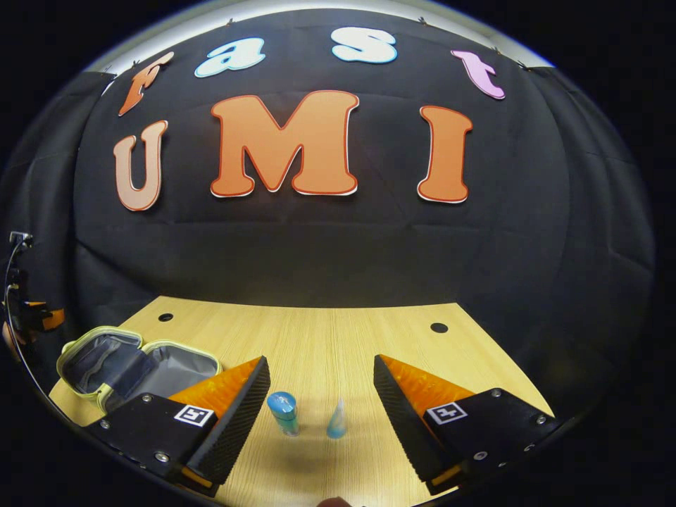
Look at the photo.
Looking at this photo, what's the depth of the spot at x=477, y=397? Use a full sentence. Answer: The distance between the lens and the spot at x=477, y=397 is 2.8 inches.
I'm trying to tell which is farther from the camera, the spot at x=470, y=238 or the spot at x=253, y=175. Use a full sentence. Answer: In this photo, of the spot at x=470, y=238 and the spot at x=253, y=175, the more distant one is the spot at x=470, y=238.
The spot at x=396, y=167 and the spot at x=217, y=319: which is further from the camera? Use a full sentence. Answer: Measured from the camera, the farther of the spot at x=396, y=167 and the spot at x=217, y=319 is the spot at x=217, y=319.
